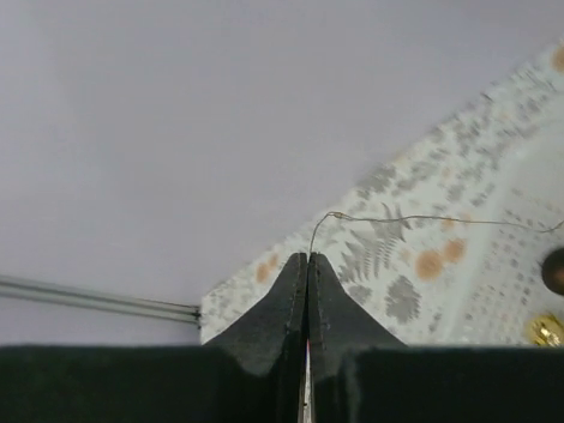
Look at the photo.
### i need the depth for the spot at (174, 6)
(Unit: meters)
0.459 m

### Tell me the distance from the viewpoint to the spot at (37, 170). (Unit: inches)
25.8 in

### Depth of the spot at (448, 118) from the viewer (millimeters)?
622 mm

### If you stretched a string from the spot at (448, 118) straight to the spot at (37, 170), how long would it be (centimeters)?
56.2 cm

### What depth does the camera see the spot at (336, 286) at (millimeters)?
109 mm

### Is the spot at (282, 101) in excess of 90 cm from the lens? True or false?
false

